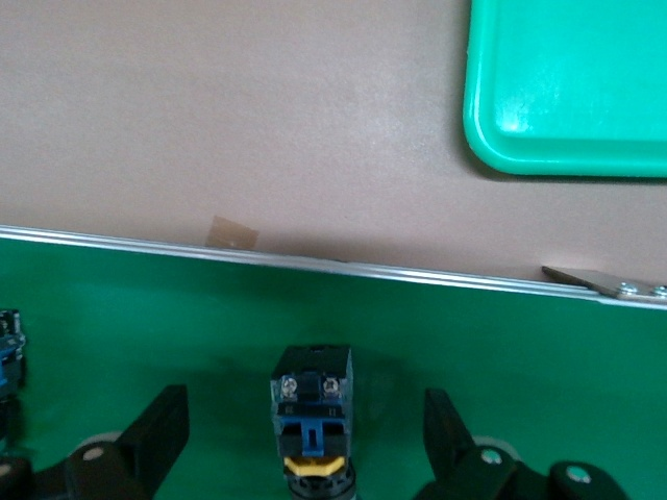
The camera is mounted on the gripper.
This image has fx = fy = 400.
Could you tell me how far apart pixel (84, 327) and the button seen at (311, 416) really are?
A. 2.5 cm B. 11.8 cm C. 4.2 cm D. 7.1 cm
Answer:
B
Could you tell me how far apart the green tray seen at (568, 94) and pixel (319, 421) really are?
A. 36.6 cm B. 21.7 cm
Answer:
B
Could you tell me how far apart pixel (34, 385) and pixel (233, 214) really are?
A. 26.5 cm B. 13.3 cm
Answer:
B
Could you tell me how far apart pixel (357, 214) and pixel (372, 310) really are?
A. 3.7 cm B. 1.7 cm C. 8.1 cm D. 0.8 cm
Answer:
C
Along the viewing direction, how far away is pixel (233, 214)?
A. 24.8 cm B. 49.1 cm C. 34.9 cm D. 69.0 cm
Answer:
A
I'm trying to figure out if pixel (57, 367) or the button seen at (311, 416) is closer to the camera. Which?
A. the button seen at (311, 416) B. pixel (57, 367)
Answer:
A
